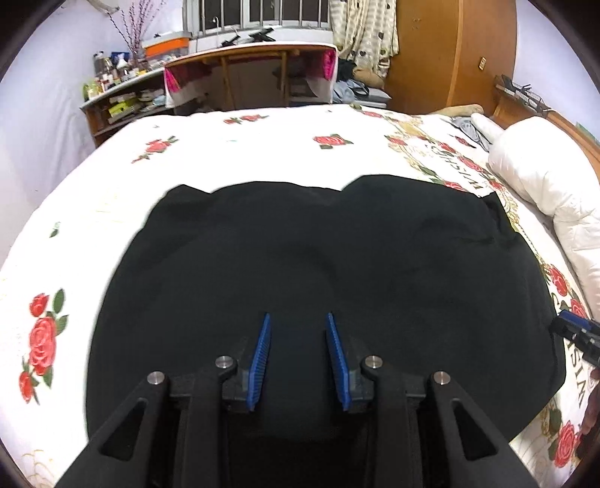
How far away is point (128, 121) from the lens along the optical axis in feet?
3.177

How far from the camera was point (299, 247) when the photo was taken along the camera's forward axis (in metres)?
0.181

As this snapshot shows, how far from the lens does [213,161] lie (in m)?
0.452

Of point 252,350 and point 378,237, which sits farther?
point 378,237

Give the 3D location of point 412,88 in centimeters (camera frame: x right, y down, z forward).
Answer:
(74.3, -108.7, 104.6)

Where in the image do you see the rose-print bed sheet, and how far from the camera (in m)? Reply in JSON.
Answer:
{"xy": [262, 142], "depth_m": 0.519}

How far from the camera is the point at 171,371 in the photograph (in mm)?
118

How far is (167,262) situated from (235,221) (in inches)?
2.89

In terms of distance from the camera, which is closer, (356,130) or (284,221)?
(284,221)

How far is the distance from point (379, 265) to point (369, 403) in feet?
0.381

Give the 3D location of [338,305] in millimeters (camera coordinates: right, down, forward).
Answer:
(28, 31, 149)

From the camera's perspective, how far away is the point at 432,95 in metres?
0.896

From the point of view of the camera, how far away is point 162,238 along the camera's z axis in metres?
0.198

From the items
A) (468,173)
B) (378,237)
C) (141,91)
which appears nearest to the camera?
(378,237)

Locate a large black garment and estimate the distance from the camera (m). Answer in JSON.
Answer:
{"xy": [318, 262], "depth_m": 0.172}

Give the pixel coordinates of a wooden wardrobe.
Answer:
(450,48)

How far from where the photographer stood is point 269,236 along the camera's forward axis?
193mm

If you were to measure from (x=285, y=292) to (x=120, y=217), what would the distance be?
36.3 cm

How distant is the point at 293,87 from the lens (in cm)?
114.9

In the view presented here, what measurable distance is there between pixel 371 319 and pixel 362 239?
0.221 ft

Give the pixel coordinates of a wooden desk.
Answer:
(255, 53)
